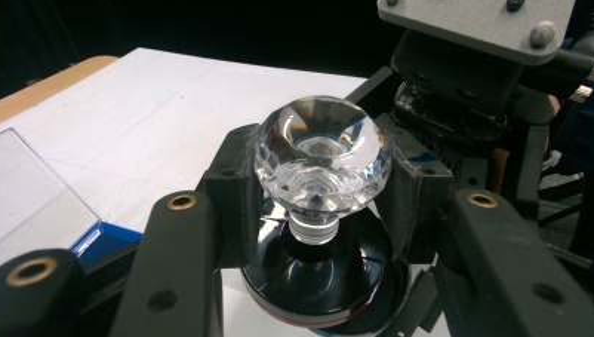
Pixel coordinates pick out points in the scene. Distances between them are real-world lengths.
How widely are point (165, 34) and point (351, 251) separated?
4.130 feet

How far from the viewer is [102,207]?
27.5cm

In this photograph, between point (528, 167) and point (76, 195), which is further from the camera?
point (76, 195)

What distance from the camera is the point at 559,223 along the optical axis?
1111 millimetres

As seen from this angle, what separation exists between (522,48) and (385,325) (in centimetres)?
10.1

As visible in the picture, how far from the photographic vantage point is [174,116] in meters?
0.387

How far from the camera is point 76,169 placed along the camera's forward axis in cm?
31.2

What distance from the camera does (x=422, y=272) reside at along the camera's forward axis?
0.403ft

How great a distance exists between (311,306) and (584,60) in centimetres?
11.4

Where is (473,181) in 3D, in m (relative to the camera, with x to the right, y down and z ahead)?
(0.073, 0.006, 0.132)

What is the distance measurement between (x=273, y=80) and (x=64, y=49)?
2.126m

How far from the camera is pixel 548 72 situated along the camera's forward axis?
11.0 cm

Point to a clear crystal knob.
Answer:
(322, 162)

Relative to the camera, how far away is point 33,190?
214mm

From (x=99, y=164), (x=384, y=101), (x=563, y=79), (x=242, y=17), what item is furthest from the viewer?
(x=242, y=17)

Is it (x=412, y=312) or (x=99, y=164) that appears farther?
(x=99, y=164)

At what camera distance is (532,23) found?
0.087m

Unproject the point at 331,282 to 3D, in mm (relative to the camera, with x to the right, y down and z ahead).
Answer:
(10, 34, 94)
